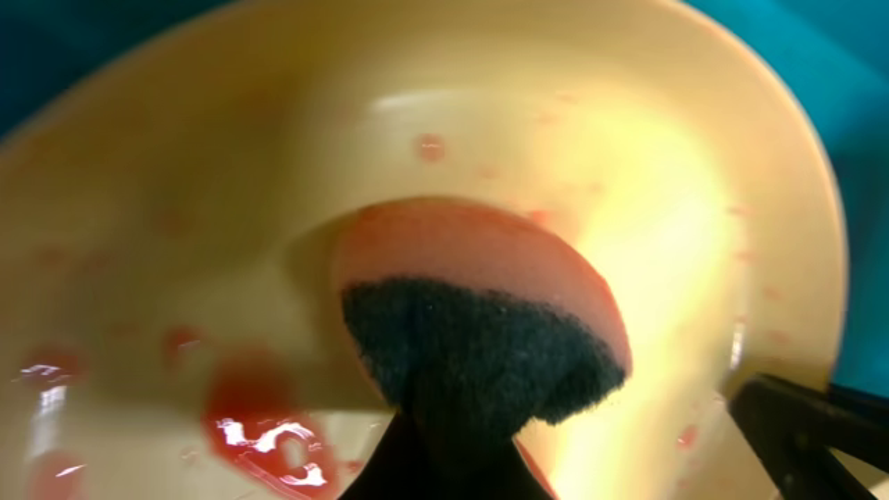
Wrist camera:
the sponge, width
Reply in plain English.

roughly 2.0 inches

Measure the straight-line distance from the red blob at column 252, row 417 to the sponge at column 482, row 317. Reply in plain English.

approx 2.1 inches

